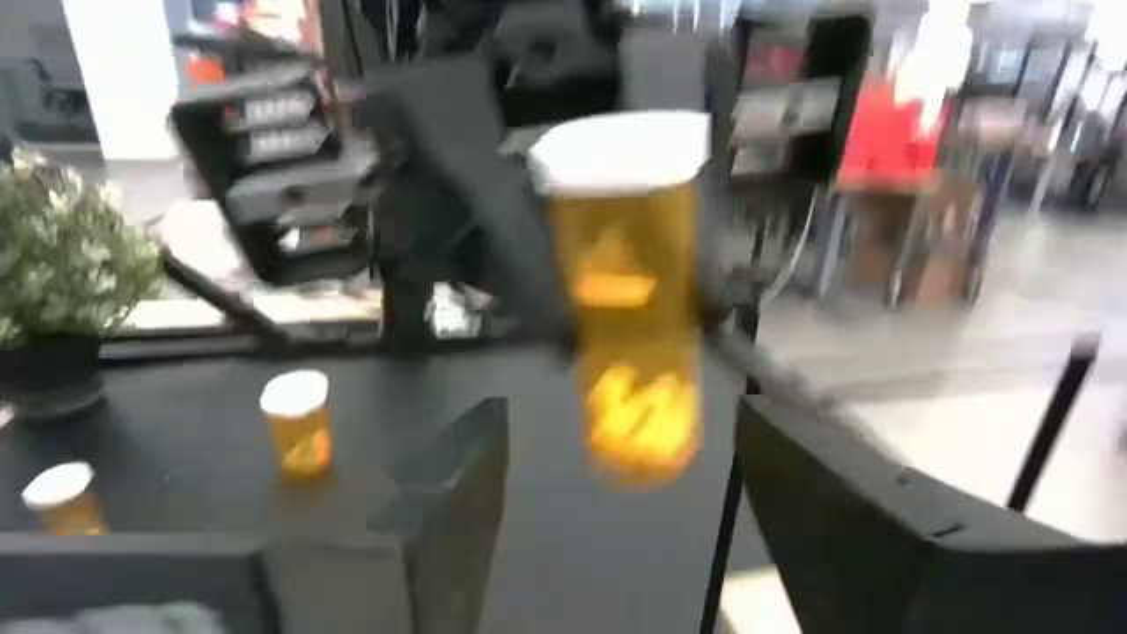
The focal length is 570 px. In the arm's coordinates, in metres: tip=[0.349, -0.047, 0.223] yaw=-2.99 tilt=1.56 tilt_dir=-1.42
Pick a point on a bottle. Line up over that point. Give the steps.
Bottle: at (620, 300)
Spot straight below the gripper: (621, 417)
Error right in the image ≈ -0.003 m
Error up in the image ≈ -0.011 m (measured parallel to the ground, though from here the point appears above the landing spot)
Image right, in the arm's axes = (cos(yaw), sin(yaw)) = (cos(-2.99), sin(-2.99)) = (-0.989, -0.151)
Image up, in the arm's axes = (-sin(yaw), cos(yaw)) = (0.151, -0.989)
Move = error right · image right + error up · image up = -0.003 · (-0.989, -0.151) + (-0.011) · (0.151, -0.989) = (0.001, 0.011) m
Goal = tip + move = (0.349, -0.047) + (0.001, 0.011) = (0.350, -0.036) m
Distance to move = √(0.001² + 0.011²) = 0.011 m
Lined up to begin with (within 0.02 m)? 0.011 < 0.02, so yes
